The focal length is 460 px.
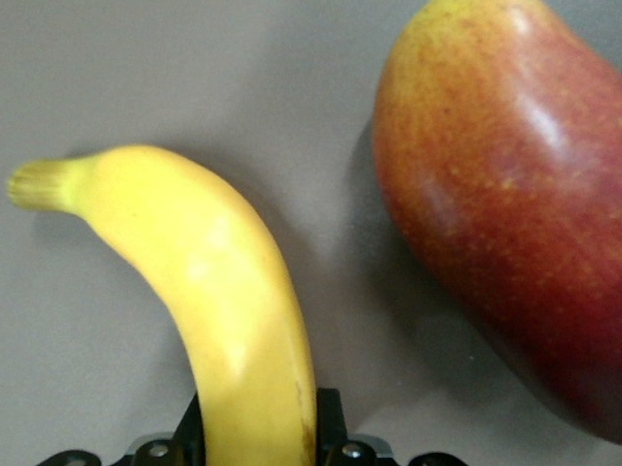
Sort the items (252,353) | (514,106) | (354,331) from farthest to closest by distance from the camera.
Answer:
(354,331) > (252,353) > (514,106)

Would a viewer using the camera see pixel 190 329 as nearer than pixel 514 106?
No

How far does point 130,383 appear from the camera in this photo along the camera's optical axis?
0.17 m

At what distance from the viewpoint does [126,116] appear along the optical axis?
166mm

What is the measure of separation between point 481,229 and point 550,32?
0.150 feet

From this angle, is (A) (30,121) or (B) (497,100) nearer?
(B) (497,100)

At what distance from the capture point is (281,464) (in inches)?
4.74

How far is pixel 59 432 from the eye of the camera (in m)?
0.17

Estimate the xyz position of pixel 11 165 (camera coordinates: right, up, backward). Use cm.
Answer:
(-11.5, 2.6, -17.3)

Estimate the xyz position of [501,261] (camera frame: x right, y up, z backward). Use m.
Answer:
(0.041, -0.006, -0.100)

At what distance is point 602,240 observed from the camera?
0.09 meters

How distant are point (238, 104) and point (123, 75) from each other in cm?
4.5

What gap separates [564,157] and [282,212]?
0.290ft

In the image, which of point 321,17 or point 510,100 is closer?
point 510,100

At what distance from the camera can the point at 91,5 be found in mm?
168

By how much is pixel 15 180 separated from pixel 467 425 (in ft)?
0.56

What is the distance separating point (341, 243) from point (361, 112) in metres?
0.04

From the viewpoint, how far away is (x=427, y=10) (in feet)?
0.38

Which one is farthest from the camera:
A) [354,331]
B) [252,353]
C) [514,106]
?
[354,331]

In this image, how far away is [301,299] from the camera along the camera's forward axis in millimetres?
157

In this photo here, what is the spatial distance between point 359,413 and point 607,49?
13.9 centimetres

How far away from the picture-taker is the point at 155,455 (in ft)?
0.37

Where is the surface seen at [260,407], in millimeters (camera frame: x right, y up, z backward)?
(-14, -47, -121)
